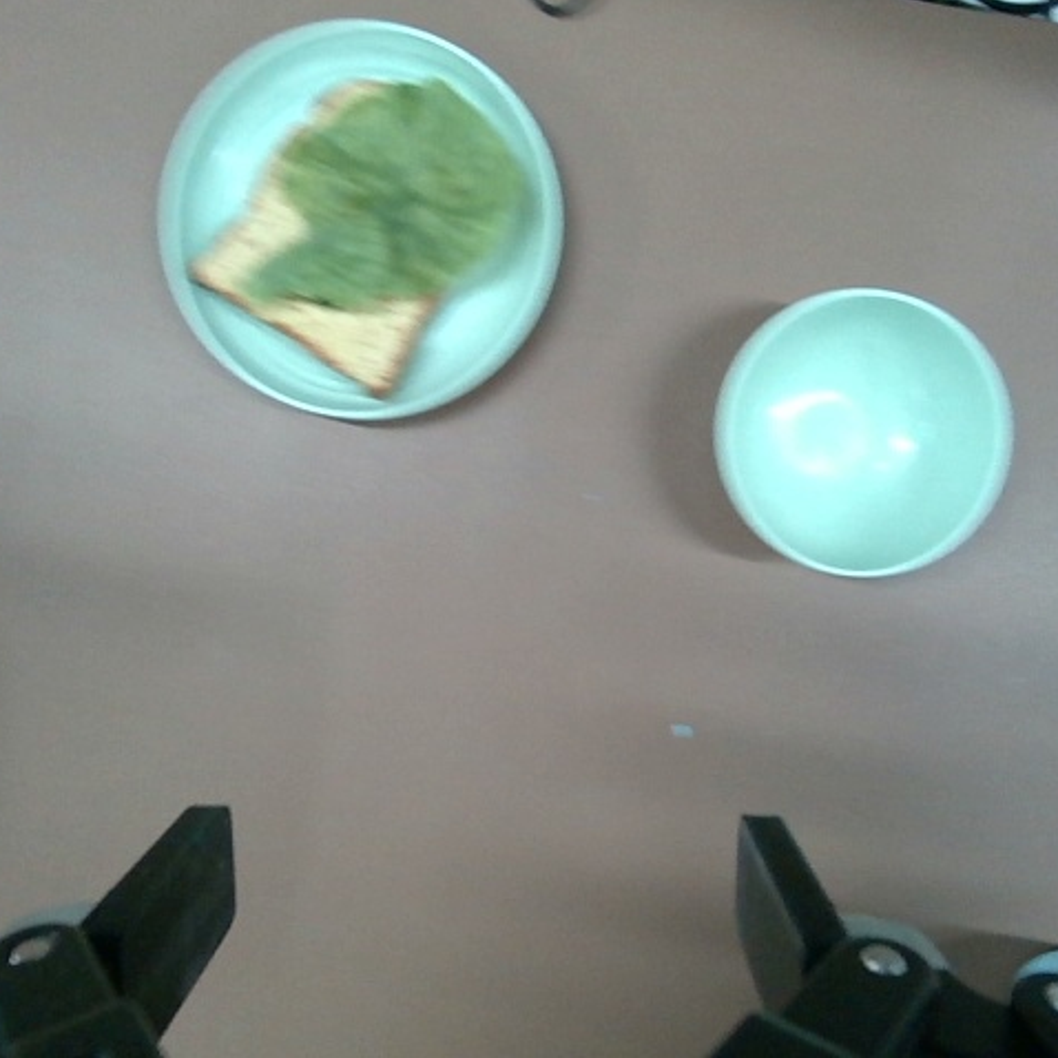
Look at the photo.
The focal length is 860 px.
Check whether the pale green bowl measures more than 0.08 m from side to side.
Options: No | Yes
Yes
For my lab report, what is the width of the plate near <240, 118>?
Options: 0.048 m | 0.100 m | 0.023 m | 0.208 m
0.208 m
Estimate the distance between the camera and the plate near <240, 118>.
Options: 0.892 m | 0.442 m | 1.799 m
0.442 m
distance camera the pale green bowl
Options: 0.215 m | 0.105 m | 0.441 m
0.441 m
